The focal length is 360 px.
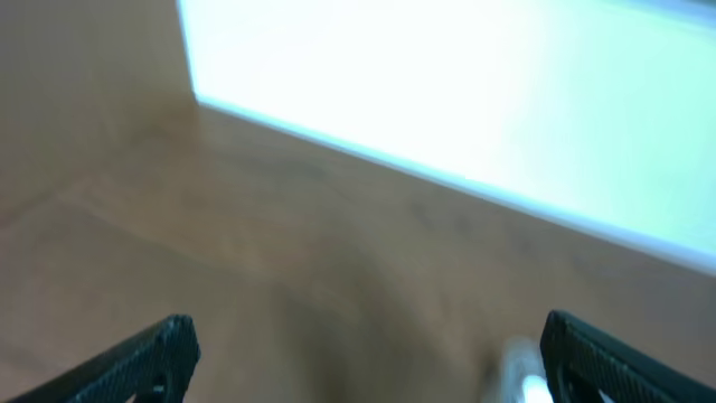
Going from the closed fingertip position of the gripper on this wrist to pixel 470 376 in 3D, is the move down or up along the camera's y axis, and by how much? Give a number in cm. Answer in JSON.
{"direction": "down", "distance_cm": 18.0}

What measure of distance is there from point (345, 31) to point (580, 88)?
37.4cm

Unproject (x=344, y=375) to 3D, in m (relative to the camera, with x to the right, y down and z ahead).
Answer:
(-0.019, 0.202, 0.423)

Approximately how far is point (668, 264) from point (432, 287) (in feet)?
1.471

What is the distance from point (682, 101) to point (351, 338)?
559 millimetres

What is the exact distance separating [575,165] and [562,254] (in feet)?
0.502

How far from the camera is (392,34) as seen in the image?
0.575 metres

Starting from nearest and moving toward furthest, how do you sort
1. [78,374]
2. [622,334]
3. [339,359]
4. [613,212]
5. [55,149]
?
[78,374], [339,359], [622,334], [55,149], [613,212]

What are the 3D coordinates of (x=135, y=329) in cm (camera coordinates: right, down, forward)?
(-26.7, 15.1, 42.8)

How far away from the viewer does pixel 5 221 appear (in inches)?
20.08

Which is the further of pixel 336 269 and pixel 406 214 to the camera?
pixel 406 214

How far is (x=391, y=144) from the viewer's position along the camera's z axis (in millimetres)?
705

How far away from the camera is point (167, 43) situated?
678mm

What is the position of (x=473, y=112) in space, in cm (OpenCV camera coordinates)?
(19.1, -15.2, 61.0)

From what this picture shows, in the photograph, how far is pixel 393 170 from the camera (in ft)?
2.346

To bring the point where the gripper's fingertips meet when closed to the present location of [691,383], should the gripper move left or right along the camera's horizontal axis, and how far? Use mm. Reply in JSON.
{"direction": "right", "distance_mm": 55}

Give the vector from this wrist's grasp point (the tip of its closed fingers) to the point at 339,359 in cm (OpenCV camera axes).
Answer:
(-2.4, 15.5, 34.0)

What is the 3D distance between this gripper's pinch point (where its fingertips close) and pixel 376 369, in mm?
377

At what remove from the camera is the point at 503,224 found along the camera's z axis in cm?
64.9

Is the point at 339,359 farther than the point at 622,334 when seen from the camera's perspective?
No

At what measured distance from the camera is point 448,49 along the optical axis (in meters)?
0.562

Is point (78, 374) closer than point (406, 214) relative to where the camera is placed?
Yes

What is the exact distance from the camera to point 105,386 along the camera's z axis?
64 mm

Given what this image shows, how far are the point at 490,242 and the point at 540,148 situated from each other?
0.590 feet

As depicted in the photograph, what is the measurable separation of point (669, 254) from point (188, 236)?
82.2 cm

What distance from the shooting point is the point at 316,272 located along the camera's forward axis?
0.522 metres

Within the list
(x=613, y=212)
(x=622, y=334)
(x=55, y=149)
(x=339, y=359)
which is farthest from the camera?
(x=613, y=212)
